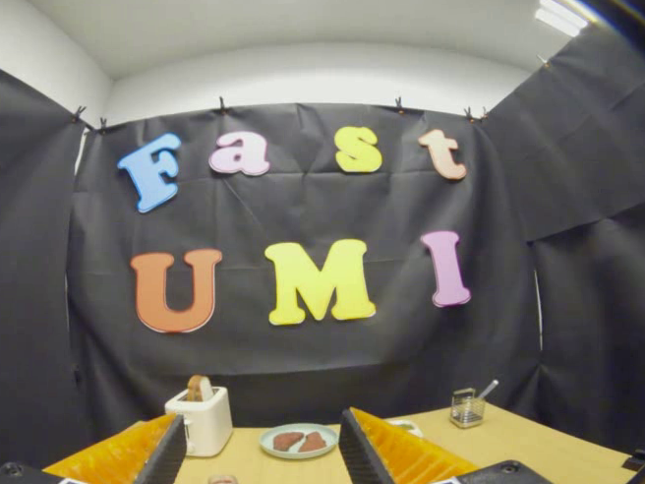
Could you estimate how far the point at x=437, y=177 is from the camera?
=> Approx. 1279 mm.
Point to a pale plate, then give the depth in millimetres.
=> x=297, y=453, 549 mm
Is the point at x=290, y=293 farther from the camera than the white toaster, or is it the other way around?
=> The point at x=290, y=293.
